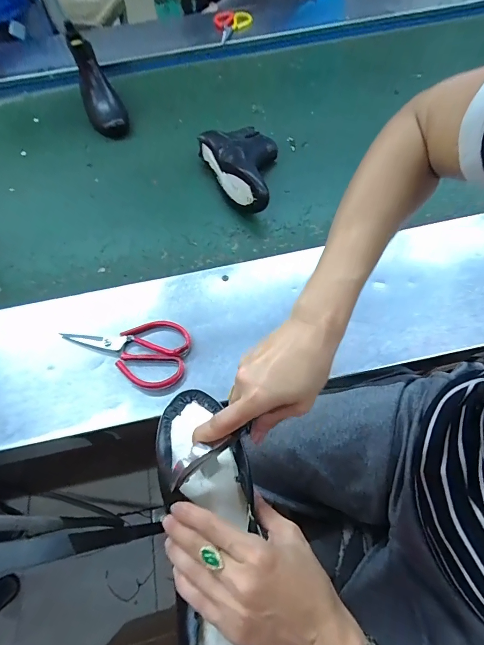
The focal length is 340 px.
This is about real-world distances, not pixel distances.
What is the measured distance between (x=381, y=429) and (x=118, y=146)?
2.558ft

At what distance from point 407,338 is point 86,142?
0.809 m

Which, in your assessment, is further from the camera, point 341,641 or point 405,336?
point 405,336

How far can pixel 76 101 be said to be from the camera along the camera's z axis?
34.13 inches

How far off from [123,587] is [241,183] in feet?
3.876

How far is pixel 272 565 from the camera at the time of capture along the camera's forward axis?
0.239m

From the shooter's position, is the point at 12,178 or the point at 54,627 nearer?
the point at 12,178

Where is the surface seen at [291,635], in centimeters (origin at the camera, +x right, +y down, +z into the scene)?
(3.4, 21.9, 23.4)

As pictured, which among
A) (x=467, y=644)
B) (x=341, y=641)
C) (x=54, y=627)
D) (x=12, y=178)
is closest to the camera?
(x=341, y=641)

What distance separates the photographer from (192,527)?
0.902 ft

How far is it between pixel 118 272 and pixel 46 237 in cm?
19.5

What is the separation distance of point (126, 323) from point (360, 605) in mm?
489

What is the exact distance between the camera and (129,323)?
527 mm

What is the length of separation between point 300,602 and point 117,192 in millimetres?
737

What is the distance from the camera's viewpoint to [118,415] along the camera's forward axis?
1.532ft

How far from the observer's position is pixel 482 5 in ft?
3.089

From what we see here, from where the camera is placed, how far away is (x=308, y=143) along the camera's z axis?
0.763m

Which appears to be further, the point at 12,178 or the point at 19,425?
the point at 12,178

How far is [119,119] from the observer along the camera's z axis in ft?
2.561

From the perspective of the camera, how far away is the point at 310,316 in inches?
11.18

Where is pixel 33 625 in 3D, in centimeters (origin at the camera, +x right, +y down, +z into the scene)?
(-60.3, 87.5, 96.7)

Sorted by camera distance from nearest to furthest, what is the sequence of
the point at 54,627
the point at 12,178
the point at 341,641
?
the point at 341,641 → the point at 12,178 → the point at 54,627

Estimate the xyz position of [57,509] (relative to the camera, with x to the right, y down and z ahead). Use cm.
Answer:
(-64.7, 65.7, 117.7)
